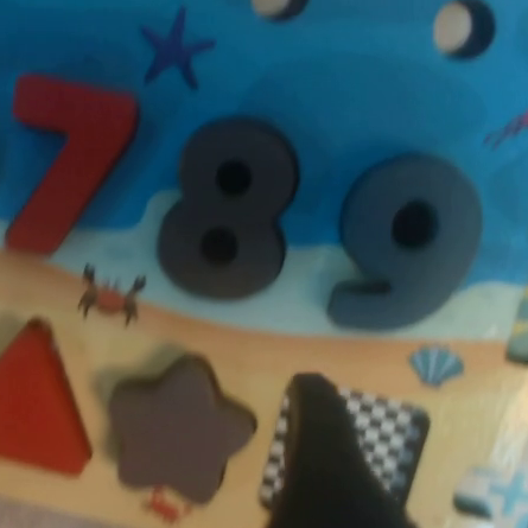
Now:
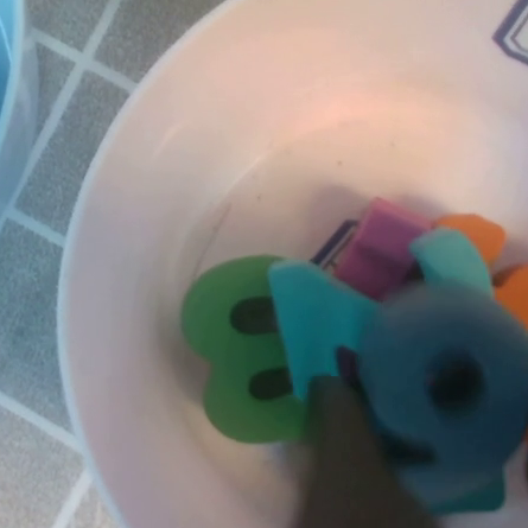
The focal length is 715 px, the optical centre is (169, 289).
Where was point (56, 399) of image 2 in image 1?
out of view
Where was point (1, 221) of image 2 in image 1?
out of view
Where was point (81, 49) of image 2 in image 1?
out of view
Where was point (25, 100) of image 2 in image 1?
out of view
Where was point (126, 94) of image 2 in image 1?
out of view
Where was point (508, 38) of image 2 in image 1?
out of view
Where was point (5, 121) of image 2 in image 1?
out of view
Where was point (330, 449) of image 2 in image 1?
on the gripper
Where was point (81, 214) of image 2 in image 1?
out of view
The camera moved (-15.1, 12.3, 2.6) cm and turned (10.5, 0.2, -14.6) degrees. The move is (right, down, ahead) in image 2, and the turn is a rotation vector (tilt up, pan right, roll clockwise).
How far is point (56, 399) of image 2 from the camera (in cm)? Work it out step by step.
Same point in image 1: out of view, so can't triangulate
Depth ~ 16.6 cm
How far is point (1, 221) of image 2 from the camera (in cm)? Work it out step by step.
Same point in image 1: out of view, so can't triangulate
Depth ~ 17.0 cm
